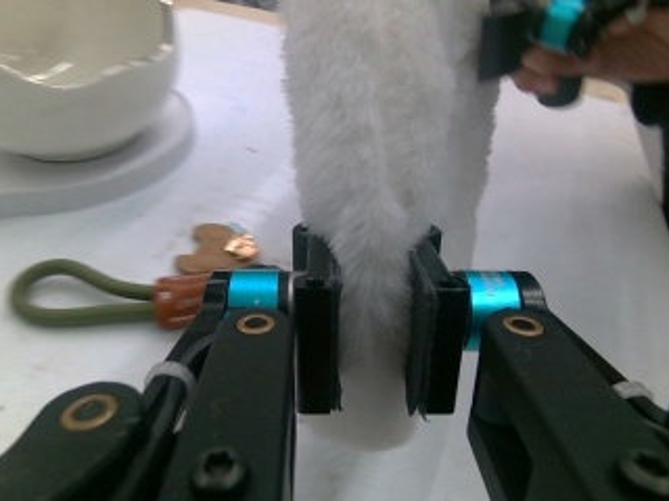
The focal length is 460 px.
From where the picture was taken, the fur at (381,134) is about 9.4cm away.
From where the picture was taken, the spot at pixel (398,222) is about 9.5cm away.
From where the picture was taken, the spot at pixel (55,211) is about 24.5cm away.
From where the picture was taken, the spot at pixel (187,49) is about 44.7cm away.
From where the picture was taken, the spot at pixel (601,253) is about 27.2cm away.
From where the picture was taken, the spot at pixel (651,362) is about 21.4cm away.
